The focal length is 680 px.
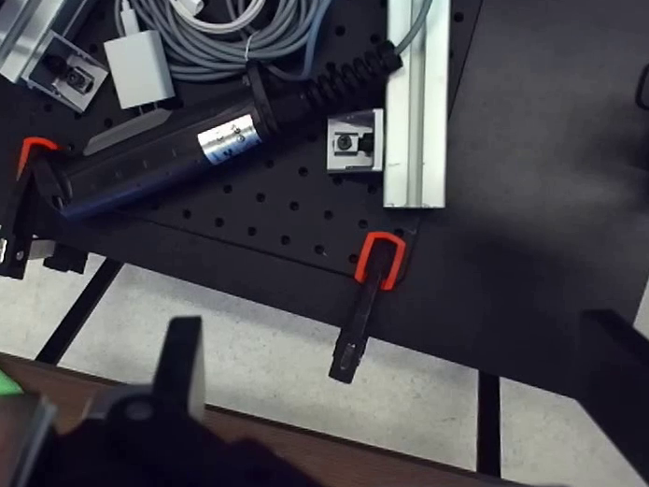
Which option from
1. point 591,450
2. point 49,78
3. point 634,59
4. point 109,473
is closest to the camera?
point 109,473

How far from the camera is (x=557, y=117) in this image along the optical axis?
449 millimetres

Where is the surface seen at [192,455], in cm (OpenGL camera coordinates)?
(-1.9, -3.1, -9.7)

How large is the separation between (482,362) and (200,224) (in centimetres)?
21.4

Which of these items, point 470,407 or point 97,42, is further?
point 470,407

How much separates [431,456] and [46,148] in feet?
2.80

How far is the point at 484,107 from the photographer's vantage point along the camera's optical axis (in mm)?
454

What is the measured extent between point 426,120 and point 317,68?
0.296 ft

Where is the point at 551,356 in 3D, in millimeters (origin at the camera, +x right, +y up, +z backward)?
(146, -73, -452)

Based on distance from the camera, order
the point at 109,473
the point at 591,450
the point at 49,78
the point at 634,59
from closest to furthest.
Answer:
the point at 109,473, the point at 634,59, the point at 49,78, the point at 591,450

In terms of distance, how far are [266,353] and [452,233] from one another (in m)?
0.74

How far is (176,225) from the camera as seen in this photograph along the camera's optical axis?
48.6 cm

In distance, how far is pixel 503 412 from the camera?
1.10 meters

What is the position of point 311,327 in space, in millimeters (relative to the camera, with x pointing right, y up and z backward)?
(-23, -140, -1136)

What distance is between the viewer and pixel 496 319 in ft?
1.50

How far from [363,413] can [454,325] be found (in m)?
0.71

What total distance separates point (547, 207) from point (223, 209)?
0.708 feet

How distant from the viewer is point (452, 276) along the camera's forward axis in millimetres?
459

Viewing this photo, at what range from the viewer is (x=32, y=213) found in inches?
19.45

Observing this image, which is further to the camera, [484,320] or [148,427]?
[484,320]

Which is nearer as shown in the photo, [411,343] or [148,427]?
[148,427]

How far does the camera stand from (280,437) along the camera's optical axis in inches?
19.40

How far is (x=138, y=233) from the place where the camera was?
0.49 m
